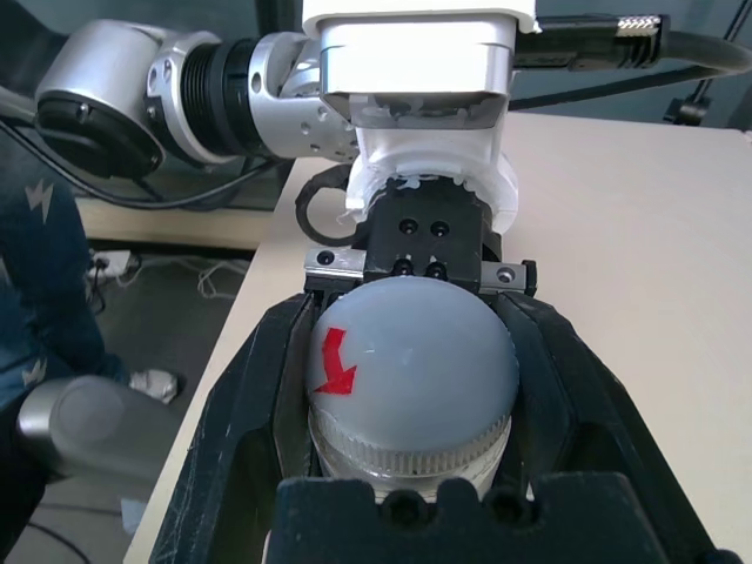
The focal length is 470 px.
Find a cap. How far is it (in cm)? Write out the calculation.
Position in the image: (405, 375)
Opposite edges: (307, 388), (517, 388)
Apparent size = 517 - 307 = 210 px
True size ≈ 4.6 cm
Depth = focal length · true size / apparent size = 470 · 4.6 / 210 = 10.3 cm
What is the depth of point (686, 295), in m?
0.421
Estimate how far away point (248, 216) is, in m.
1.432
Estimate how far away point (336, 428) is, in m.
0.097
